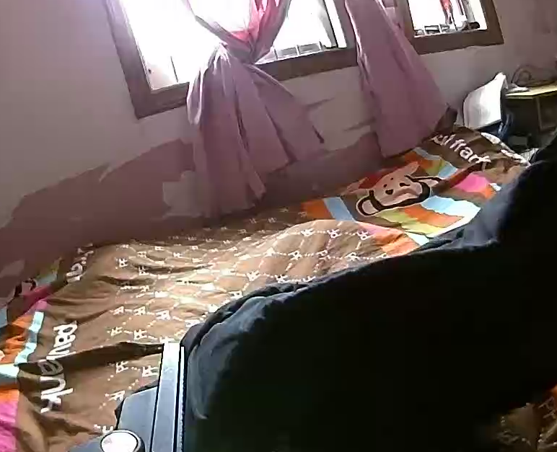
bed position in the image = (258, 262)
